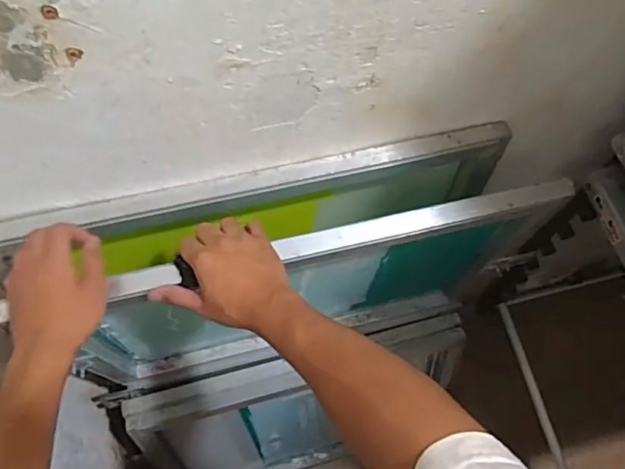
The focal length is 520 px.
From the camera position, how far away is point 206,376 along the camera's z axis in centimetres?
97.0

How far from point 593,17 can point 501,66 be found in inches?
4.00

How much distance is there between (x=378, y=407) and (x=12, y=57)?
37.6cm

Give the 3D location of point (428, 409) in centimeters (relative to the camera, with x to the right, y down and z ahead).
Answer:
(7.4, 11.2, 33.1)

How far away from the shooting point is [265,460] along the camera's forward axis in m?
1.267

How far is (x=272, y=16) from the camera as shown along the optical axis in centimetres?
42.2

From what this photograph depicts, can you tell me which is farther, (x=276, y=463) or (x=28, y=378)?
(x=276, y=463)

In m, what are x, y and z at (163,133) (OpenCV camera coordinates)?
(-0.151, -0.102, 0.521)

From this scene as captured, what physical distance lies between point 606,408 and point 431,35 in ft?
4.175

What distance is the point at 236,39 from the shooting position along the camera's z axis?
43.5 cm

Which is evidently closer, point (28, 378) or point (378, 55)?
point (28, 378)

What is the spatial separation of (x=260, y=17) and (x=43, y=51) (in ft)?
0.558

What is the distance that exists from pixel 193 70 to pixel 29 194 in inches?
9.75

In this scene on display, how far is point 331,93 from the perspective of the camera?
53.0cm

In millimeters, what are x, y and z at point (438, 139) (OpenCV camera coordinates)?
(159, -120, 650)

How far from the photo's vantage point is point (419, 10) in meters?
0.463

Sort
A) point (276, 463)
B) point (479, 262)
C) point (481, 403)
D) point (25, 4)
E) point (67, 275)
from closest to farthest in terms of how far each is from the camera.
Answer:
point (25, 4) → point (67, 275) → point (479, 262) → point (276, 463) → point (481, 403)

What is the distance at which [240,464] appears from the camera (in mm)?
1275

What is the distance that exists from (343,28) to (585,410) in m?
1.348

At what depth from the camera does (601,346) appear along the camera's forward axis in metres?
1.339

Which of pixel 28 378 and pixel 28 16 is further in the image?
pixel 28 378

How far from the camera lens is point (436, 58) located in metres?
0.525

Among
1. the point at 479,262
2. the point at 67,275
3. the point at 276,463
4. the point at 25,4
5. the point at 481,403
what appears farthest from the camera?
the point at 481,403
